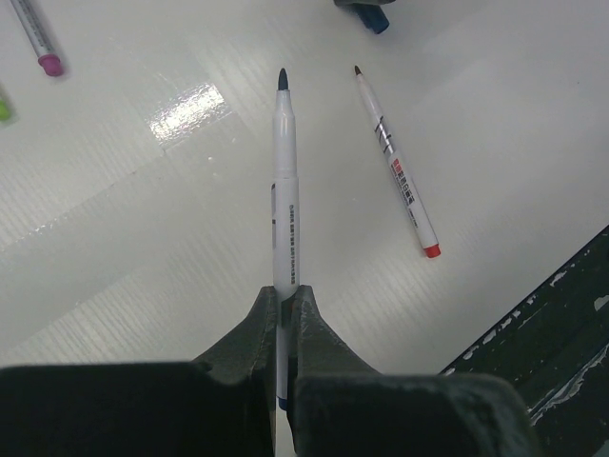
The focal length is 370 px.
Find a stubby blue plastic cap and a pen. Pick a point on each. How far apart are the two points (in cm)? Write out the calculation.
Stubby blue plastic cap: at (371, 14), depth ≈ 24.1 cm
Pen: at (409, 194), depth ≈ 23.9 cm
Difference across the image ≈ 12.1 cm
Depth difference = 24.1 − 23.9 = 0.2 cm
Straight-line distance = √(difference across the image² + depth difference²) = √(12.1² + 0.2²) = 12.1 cm
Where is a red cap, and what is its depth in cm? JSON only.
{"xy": [432, 251], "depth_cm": 23.9}
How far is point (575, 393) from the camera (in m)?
0.26
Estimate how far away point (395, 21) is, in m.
0.25
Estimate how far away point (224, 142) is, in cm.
22.5
